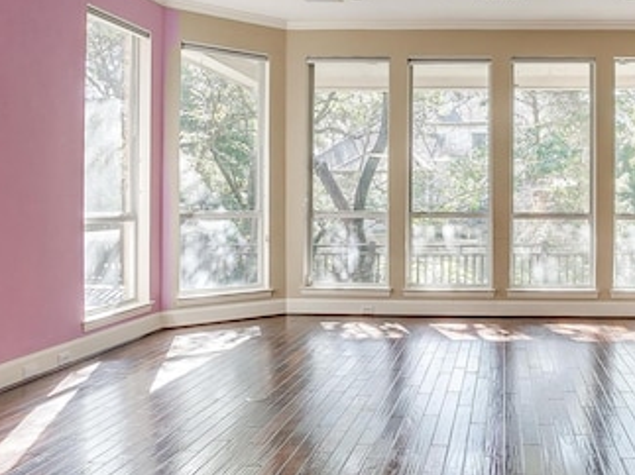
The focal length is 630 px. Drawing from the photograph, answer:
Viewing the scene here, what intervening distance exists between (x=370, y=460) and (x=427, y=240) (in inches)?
154

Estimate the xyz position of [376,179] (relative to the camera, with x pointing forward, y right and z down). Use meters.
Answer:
(6.85, 0.66, -0.63)

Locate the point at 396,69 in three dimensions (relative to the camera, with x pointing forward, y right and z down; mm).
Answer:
(6689, 853, -1809)

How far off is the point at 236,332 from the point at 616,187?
4.12 metres

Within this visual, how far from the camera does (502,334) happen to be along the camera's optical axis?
572 centimetres

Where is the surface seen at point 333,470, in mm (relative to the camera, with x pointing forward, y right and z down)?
(3060, 91, 1086)

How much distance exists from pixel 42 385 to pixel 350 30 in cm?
439

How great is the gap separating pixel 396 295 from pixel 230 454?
3.78 m

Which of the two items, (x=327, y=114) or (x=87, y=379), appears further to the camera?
(x=327, y=114)

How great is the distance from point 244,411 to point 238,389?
448 millimetres

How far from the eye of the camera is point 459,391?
4.10 meters

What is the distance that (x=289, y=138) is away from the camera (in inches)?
275

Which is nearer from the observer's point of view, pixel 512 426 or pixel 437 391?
pixel 512 426

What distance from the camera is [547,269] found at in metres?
6.48

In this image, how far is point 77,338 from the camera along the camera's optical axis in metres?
5.39

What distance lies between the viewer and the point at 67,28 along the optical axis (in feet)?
17.0

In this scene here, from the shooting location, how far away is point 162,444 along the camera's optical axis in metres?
3.53

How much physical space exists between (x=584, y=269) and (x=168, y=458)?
4.73 metres

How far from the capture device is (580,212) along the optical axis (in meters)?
6.35

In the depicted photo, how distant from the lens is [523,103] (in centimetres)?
645

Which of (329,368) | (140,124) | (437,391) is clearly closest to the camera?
(437,391)

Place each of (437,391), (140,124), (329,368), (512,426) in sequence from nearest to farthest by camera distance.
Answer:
(512,426) < (437,391) < (329,368) < (140,124)
